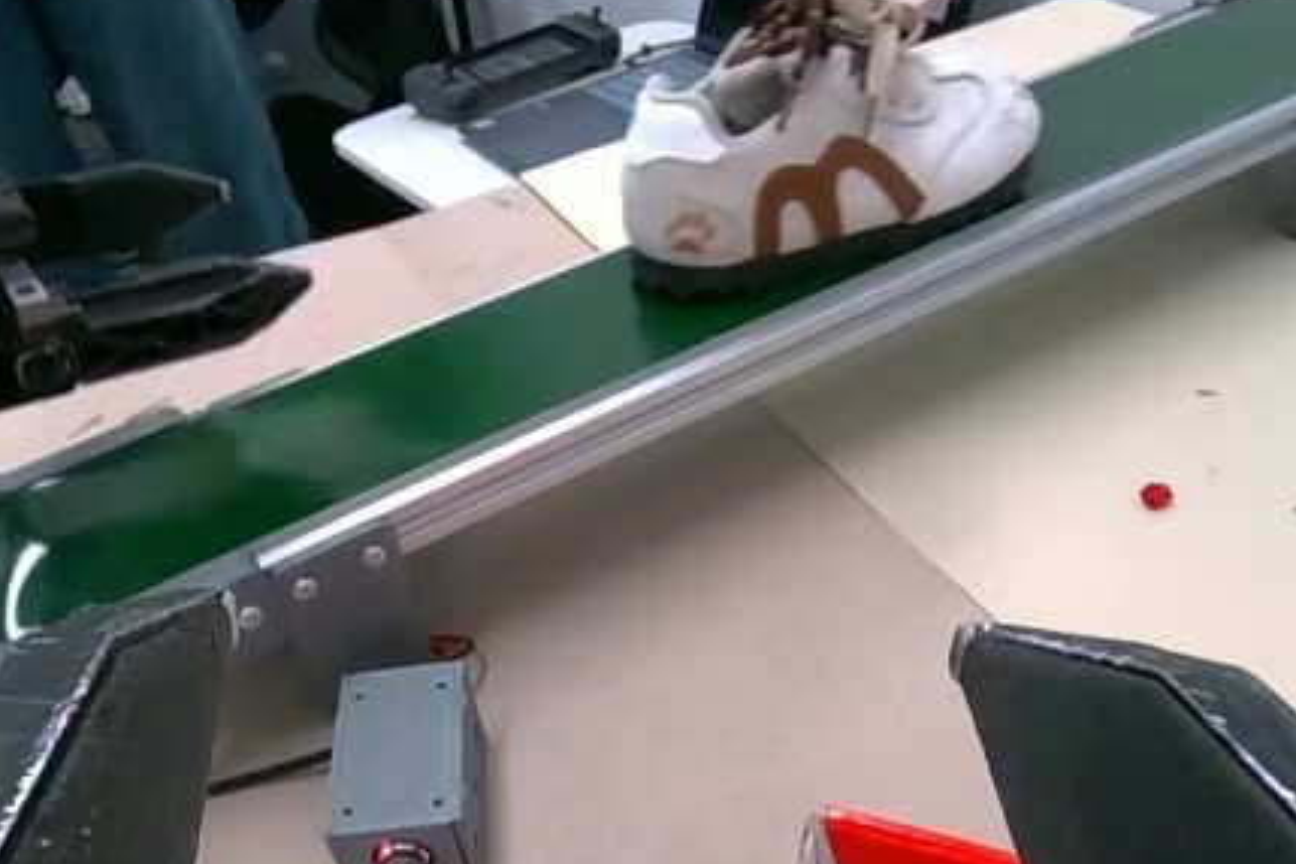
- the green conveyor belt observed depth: 36.7 centimetres.
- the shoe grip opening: 9.0 centimetres.
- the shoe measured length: 13.0 centimetres.
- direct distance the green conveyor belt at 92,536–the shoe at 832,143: 26.7 centimetres.
